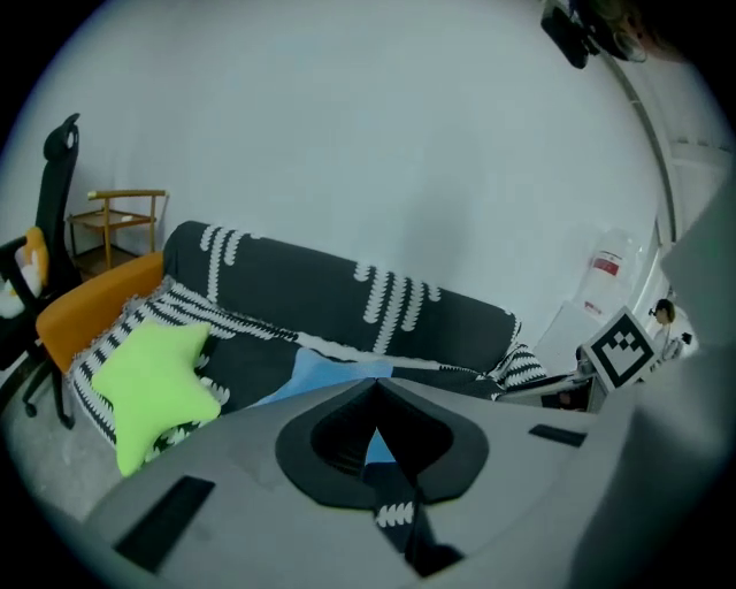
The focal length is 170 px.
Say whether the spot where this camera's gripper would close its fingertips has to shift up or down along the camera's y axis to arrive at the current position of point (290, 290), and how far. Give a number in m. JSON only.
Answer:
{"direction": "up", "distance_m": 0.072}

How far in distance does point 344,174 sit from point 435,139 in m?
0.302

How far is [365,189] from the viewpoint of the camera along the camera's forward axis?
479 millimetres

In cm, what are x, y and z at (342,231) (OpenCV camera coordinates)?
(-9.4, -20.6, 53.3)

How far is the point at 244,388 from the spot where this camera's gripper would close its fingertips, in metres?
0.409

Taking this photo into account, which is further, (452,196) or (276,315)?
(276,315)

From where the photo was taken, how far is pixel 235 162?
41.5 centimetres

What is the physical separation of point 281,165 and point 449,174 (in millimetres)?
529

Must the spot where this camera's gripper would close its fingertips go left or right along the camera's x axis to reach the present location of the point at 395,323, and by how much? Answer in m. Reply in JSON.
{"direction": "right", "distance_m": 0.070}

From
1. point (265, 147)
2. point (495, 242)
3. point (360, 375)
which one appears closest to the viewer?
point (360, 375)

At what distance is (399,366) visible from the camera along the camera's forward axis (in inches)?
22.62

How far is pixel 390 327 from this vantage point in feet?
1.882

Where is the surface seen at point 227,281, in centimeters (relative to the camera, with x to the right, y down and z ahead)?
(-50.0, -5.2, 50.0)

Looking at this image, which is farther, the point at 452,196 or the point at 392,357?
the point at 392,357

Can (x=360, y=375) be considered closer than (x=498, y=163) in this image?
Yes

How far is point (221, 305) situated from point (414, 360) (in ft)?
2.430

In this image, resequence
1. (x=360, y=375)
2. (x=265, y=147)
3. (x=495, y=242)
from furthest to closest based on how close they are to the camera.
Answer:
(x=495, y=242)
(x=265, y=147)
(x=360, y=375)

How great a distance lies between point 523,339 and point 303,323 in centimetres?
106.4

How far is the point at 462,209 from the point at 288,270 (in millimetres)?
600

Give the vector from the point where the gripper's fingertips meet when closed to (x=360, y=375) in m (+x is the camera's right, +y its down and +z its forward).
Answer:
(-0.030, 0.107, 0.221)

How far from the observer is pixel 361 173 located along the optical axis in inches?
18.03

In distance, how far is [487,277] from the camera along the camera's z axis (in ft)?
1.965

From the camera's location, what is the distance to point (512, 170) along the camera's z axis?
42.7cm

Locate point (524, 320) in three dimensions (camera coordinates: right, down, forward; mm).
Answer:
(751, 119, 686)

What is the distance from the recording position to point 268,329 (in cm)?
53.9

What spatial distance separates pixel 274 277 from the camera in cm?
51.7

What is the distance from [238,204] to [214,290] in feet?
1.046
